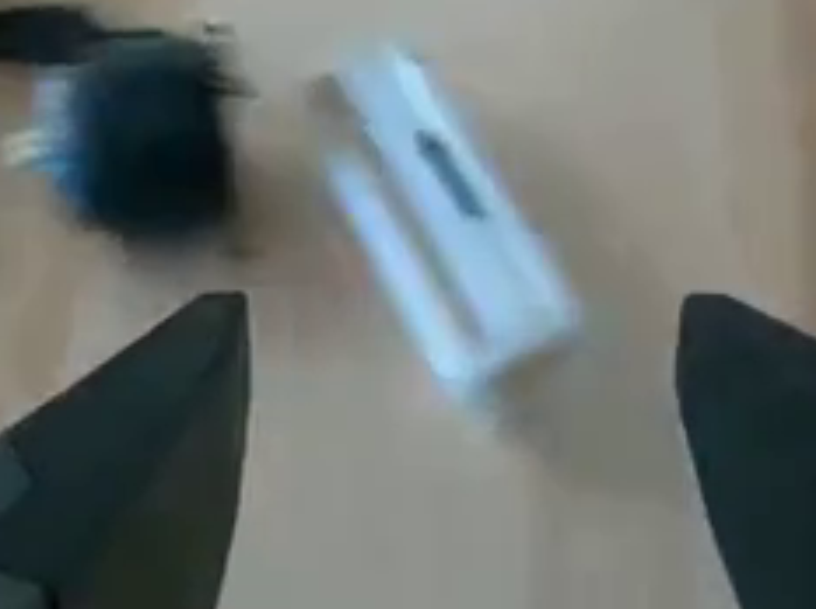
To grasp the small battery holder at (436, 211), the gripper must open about 2.5 cm.
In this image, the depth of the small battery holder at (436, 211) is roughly 17.6 cm.
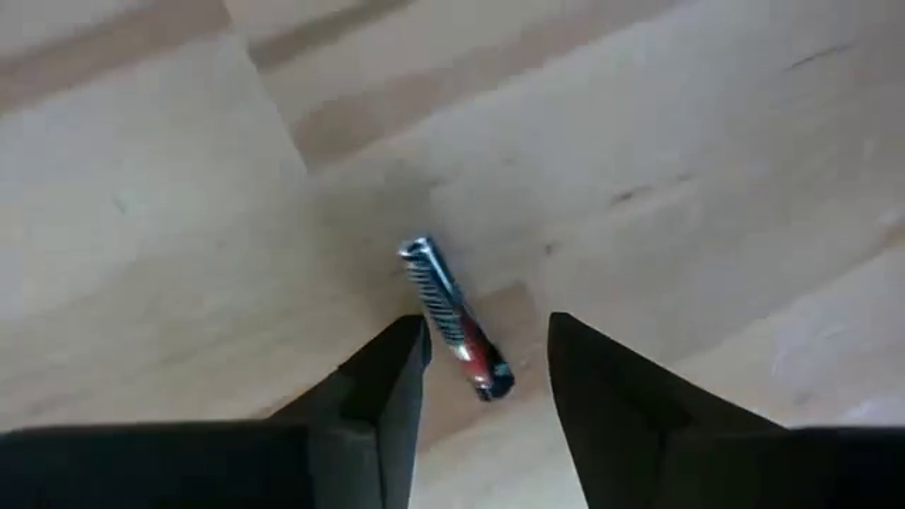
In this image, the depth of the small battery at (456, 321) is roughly 10.6 cm.
